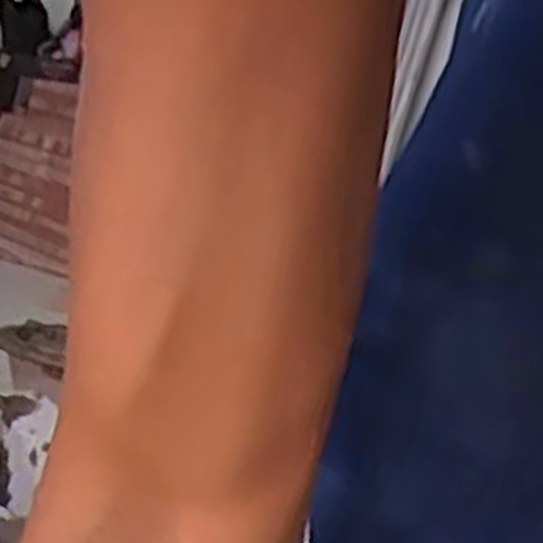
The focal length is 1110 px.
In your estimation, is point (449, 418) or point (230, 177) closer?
point (230, 177)

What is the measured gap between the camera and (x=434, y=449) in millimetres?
409

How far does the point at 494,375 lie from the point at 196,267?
0.578 ft

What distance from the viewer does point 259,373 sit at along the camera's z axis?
0.29m

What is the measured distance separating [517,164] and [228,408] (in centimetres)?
18.9

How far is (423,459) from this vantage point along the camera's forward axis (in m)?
0.41

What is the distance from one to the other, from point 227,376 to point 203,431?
0.056ft

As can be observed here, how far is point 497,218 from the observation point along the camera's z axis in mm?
427

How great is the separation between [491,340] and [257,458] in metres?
0.14

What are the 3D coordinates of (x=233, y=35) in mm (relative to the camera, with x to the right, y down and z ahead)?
(-9, -53, 260)

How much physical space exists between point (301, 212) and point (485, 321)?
0.514 ft

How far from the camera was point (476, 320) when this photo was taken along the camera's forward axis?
416 mm

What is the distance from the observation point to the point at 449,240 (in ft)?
1.38

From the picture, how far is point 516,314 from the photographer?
0.42m

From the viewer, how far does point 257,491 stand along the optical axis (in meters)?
0.31

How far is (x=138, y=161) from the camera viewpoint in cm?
27.5

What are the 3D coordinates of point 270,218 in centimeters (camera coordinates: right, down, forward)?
(0.0, -1.3, 27.8)

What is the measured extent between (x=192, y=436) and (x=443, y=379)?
5.76 inches

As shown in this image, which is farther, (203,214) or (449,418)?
(449,418)

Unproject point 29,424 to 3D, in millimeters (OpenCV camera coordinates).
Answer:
(-257, 162, 1157)
